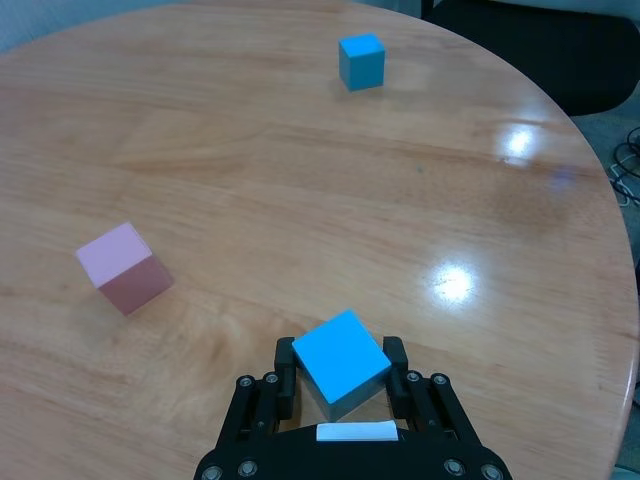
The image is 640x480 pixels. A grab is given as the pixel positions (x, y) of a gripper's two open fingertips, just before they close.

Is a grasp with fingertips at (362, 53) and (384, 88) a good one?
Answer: Yes

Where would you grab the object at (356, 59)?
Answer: [[329, 77], [390, 66]]

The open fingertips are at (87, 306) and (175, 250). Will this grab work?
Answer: Yes

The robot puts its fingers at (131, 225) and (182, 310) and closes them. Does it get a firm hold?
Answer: Yes

